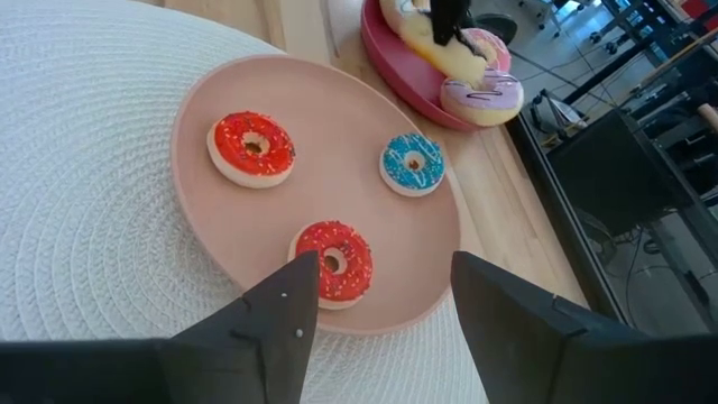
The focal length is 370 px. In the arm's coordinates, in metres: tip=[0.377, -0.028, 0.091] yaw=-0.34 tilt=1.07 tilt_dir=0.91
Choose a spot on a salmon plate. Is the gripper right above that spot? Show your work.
Salmon plate: at (324, 202)
Going straight down, the gripper lands at: (277, 346)
Gap right in the picture: about 0.017 m
Gap up in the picture: about 0.090 m
Picture right, in the arm's axes = (cos(yaw), sin(yaw)) = (cos(-0.34), sin(-0.34)) = (0.943, -0.333)
Picture up, in the arm's axes = (-sin(yaw), cos(yaw)) = (0.333, 0.943)
Move = gap right * picture right + gap up * picture up = 0.017 * (0.943, -0.333) + 0.090 * (0.333, 0.943) = (0.046, 0.079) m
New position = tip + move = (0.377, -0.028) + (0.046, 0.079) = (0.423, 0.051) m
Length of the move = sqrt(0.046^2 + 0.079^2) = 0.091 m
Lined up (within 0.02 m)? 0.091 >= 0.02, so no
